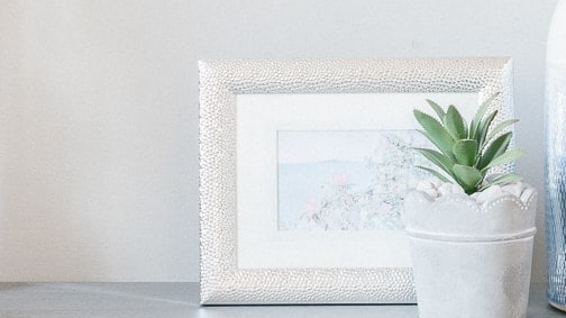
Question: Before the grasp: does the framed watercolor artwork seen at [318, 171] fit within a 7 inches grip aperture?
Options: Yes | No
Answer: No

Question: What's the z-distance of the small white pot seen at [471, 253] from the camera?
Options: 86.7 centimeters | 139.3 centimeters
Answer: 139.3 centimeters

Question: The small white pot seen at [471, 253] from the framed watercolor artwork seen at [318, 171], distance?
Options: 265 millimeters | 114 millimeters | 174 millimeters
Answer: 174 millimeters

